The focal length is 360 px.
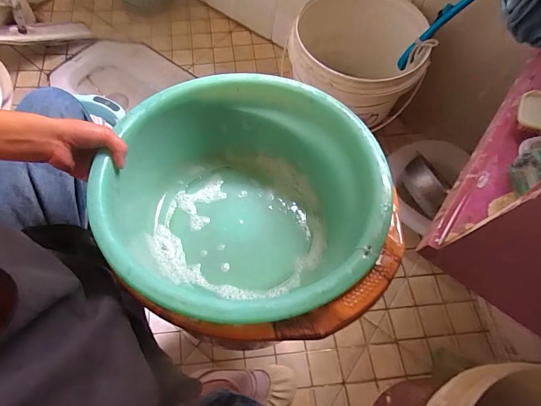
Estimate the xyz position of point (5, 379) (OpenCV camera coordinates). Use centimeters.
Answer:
(-15.9, 10.5, 20.2)

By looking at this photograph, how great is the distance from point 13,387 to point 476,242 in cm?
55.9

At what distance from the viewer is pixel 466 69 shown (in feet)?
3.939

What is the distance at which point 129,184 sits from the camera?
48.4cm

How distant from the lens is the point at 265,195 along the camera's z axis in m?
0.582

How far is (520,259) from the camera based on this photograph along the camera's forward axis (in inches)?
21.03

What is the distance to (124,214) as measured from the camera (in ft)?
1.532

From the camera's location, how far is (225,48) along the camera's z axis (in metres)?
1.285

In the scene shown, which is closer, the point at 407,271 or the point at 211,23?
the point at 407,271

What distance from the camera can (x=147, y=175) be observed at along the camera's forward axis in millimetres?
534

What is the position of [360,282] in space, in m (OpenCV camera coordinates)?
(0.089, 0.080, 0.376)

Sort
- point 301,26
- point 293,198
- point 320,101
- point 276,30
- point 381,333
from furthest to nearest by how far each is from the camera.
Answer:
point 276,30, point 301,26, point 381,333, point 293,198, point 320,101

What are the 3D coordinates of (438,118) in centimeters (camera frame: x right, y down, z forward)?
(60.1, -31.1, 136.2)

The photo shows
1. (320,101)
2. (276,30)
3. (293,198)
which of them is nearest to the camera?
(320,101)

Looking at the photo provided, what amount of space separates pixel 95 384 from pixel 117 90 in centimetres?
119.8

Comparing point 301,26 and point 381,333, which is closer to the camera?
point 381,333

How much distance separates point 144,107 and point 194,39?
0.921 m

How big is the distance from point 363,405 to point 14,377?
2.508 ft

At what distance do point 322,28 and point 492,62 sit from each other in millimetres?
549

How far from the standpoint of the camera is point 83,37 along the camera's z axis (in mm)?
1140

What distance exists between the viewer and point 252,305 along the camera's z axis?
34.5 cm

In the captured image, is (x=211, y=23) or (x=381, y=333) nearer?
(x=381, y=333)

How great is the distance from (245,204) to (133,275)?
0.254 meters
